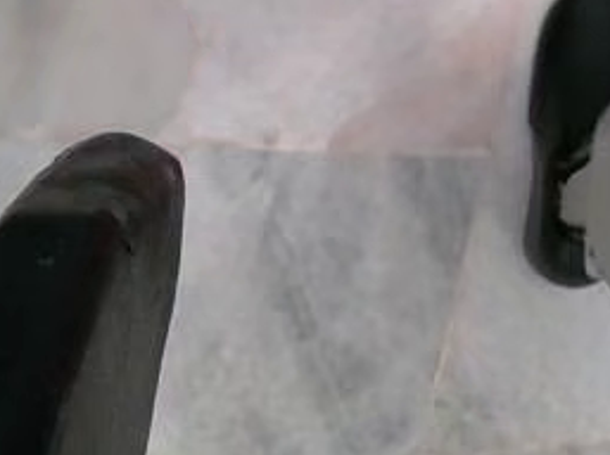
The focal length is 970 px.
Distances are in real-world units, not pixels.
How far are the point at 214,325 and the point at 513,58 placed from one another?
0.878 ft

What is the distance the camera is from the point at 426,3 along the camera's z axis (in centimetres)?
60.6

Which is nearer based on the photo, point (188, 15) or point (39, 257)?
point (39, 257)

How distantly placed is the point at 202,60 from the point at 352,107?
104 mm

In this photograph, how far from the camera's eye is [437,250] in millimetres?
633

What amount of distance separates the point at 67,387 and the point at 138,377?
0.019m

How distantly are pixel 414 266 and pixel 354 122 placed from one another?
0.103 metres

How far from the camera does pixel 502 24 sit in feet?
1.977

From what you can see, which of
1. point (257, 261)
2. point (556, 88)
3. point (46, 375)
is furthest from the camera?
point (257, 261)

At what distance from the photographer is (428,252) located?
63.4 cm

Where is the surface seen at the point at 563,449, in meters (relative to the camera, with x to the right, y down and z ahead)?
(0.172, 0.146, 0.647)

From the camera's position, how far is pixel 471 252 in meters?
0.631

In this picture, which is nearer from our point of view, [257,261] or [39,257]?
[39,257]

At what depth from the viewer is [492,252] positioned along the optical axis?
24.76 inches

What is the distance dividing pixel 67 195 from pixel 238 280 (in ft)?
1.883

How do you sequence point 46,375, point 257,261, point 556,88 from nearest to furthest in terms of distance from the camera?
1. point 46,375
2. point 556,88
3. point 257,261

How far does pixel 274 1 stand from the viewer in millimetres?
618

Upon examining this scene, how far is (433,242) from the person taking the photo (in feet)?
2.076

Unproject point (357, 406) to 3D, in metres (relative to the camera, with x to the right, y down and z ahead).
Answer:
(0.036, 0.119, 0.660)

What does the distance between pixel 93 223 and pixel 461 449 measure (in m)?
0.610

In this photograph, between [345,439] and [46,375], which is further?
[345,439]

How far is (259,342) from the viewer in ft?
2.165

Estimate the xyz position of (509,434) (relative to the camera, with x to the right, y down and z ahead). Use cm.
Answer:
(13.6, 13.7, 65.0)
